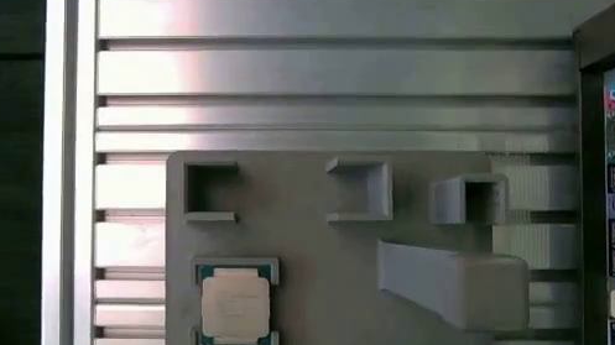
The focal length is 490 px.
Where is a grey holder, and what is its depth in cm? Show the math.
Pixel: (478, 292)
Endpoints: (449, 322), (456, 253)
Apparent span = sqrt((456 - 449)**2 + (322 - 253)**2) = 69 px
Physical span ~ 2.7 cm
Depth = focal length * physical span / apparent span = 490 * 2.7 / 69 = 19.2 cm
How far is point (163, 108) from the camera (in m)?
0.341
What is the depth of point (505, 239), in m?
0.330
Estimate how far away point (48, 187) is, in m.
0.340
